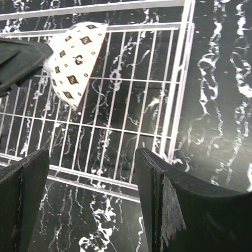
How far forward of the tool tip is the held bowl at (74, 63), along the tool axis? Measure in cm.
11.1 centimetres
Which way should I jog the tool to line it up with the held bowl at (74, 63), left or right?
left
